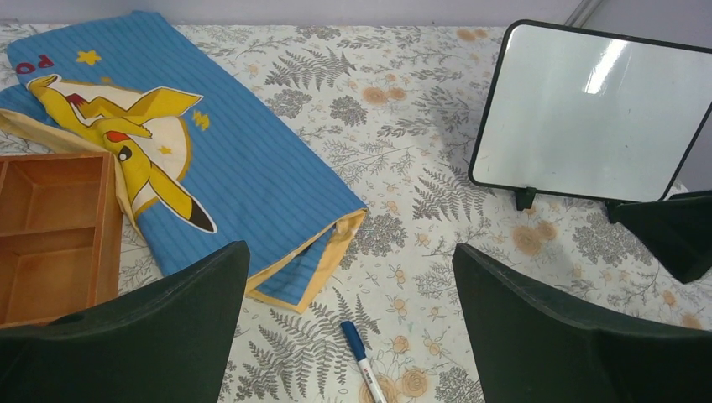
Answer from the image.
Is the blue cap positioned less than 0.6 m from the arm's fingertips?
yes
